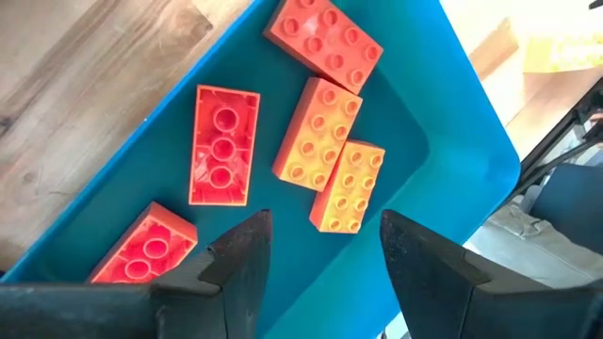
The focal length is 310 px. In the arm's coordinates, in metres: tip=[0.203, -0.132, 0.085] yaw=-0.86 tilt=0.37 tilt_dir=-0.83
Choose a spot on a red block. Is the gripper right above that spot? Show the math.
Red block: pixel (227, 106)
Spot straight below the gripper: (263, 153)
Gap right in the image ~ -0.023 m
Gap up in the image ~ 0.034 m
Image right, in the arm's axes = (cos(yaw), sin(yaw)) = (cos(-0.86), sin(-0.86)) = (0.652, -0.758)
Image up, in the arm's axes = (-sin(yaw), cos(yaw)) = (0.758, 0.652)
Move = gap right * image right + gap up * image up = -0.023 * (0.652, -0.758) + 0.034 * (0.758, 0.652) = (0.011, 0.040) m
Target = tip + move = (0.203, -0.132) + (0.011, 0.040) = (0.214, -0.092) m
Length of the move = sqrt(0.011**2 + 0.040**2) = 0.041 m
Lined up (within 0.02 m)? 0.041 >= 0.02, so no
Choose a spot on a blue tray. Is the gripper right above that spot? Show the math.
Blue tray: pixel (428, 118)
Spot straight below the gripper: (263, 153)
Gap right in the image ~ 0.121 m
Gap up in the image ~ 0.017 m
Image right, in the arm's axes = (cos(yaw), sin(yaw)) = (cos(-0.86), sin(-0.86)) = (0.652, -0.758)
Image up, in the arm's axes = (-sin(yaw), cos(yaw)) = (0.758, 0.652)
Move = gap right * image right + gap up * image up = 0.121 * (0.652, -0.758) + 0.017 * (0.758, 0.652) = (0.092, -0.081) m
Target = tip + move = (0.203, -0.132) + (0.092, -0.081) = (0.295, -0.213) m
Length of the move = sqrt(0.092**2 + (-0.081)**2) = 0.123 m
Lined up (within 0.02 m)? 0.123 >= 0.02, so no
